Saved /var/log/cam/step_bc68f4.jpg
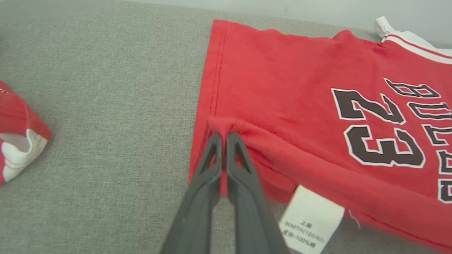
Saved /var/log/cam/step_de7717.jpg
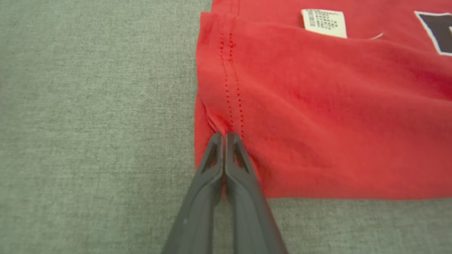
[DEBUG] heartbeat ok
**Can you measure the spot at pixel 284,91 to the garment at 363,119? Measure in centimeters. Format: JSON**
{"result_cm": 4.1}

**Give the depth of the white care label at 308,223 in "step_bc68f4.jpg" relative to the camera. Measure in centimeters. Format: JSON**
{"result_cm": 11.1}

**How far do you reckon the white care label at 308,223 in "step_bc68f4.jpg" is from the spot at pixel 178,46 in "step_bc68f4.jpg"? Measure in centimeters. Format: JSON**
{"result_cm": 21.7}

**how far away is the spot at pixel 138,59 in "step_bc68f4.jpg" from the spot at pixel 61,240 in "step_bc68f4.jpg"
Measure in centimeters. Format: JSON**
{"result_cm": 17.1}

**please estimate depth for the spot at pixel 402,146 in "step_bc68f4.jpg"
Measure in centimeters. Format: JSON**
{"result_cm": 20.9}

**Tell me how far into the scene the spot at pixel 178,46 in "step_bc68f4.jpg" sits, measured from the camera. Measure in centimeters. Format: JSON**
{"result_cm": 24.8}

